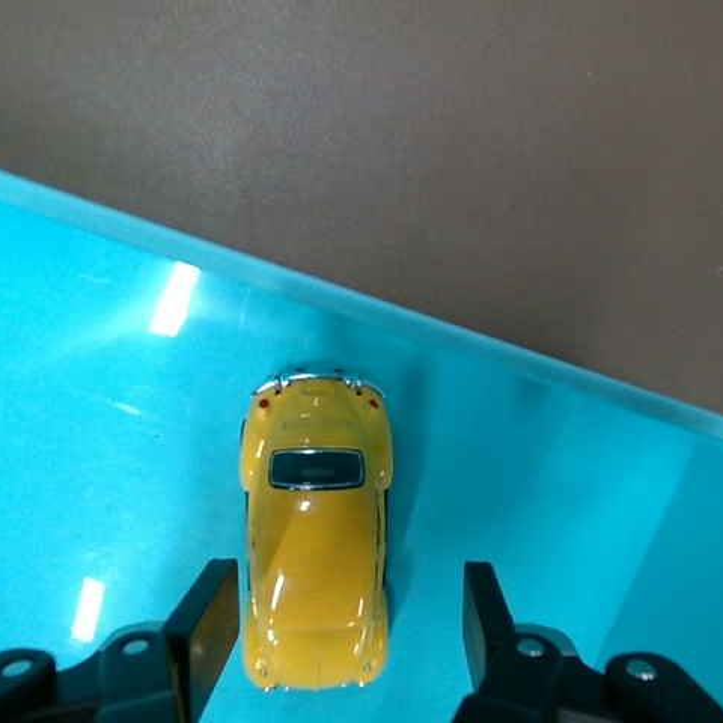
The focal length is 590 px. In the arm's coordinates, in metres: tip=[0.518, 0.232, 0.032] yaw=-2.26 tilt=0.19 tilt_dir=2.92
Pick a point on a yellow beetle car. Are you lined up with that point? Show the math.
Yellow beetle car: at (317, 440)
Going straight down, the gripper lands at: (350, 585)
Offset right in the picture ≈ -0.007 m
Offset up in the picture ≈ 0.042 m
Picture right, in the arm's axes = (cos(yaw), sin(yaw)) = (cos(-2.26), sin(-2.26)) = (-0.636, -0.772)
Picture up, in the arm's axes = (-sin(yaw), cos(yaw)) = (0.772, -0.636)
Move = offset right * picture right + offset up * picture up = -0.007 * (-0.636, -0.772) + 0.042 * (0.772, -0.636) = (0.037, -0.021) m
Goal = tip + move = (0.518, 0.232) + (0.037, -0.021) = (0.555, 0.211) m
Distance to move = sqrt(0.037^2 + (-0.021)^2) = 0.043 m
Lined up (within 0.02 m)? 0.043 >= 0.02, so no
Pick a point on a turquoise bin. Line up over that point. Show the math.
Turquoise bin: at (79, 380)
Going straight down, the gripper lands at: (350, 585)
Offset right in the picture ≈ -0.084 m
Offset up in the picture ≈ 0.053 m
Picture right, in the arm's axes = (cos(yaw), sin(yaw)) = (cos(-2.26), sin(-2.26)) = (-0.636, -0.772)
Picture up, in the arm's axes = (-sin(yaw), cos(yaw)) = (0.772, -0.636)
Move = offset right * picture right + offset up * picture up = -0.084 * (-0.636, -0.772) + 0.053 * (0.772, -0.636) = (0.094, 0.031) m
Goal = tip + move = (0.518, 0.232) + (0.094, 0.031) = (0.612, 0.263) m
Distance to move = sqrt(0.094^2 + 0.031^2) = 0.099 m
Lined up already (within 0.02 m)? 0.099 >= 0.02, so no
